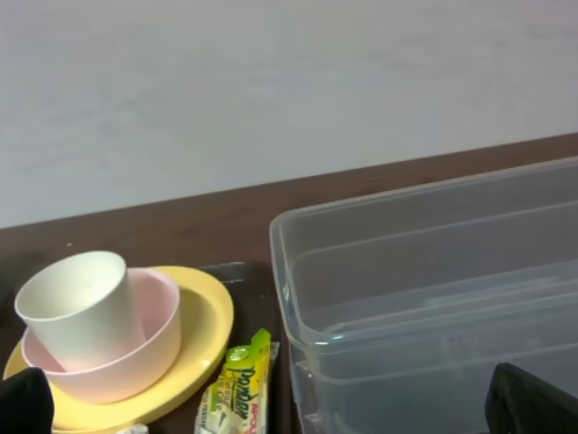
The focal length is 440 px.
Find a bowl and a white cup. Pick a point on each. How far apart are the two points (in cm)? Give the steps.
Bowl: at (102, 384), depth ≈ 29.4 cm
White cup: at (81, 343), depth ≈ 28.2 cm
Gap across the image ≈ 3.2 cm
Depth gap = 29.4 − 28.2 = 1.2 cm
Total distance = √(gap across the image² + depth gap²) = √(3.2² + 1.2²) = 3.4 cm
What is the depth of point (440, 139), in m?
0.583
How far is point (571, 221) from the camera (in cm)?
31.9
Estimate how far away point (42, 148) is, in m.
0.596
